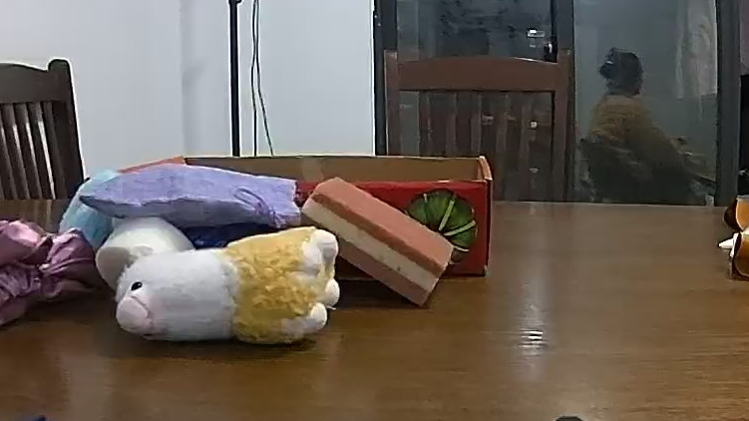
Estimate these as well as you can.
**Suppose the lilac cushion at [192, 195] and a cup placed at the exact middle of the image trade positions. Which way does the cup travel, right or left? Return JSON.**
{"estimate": "left"}

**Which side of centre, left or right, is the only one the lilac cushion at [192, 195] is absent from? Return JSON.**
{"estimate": "right"}

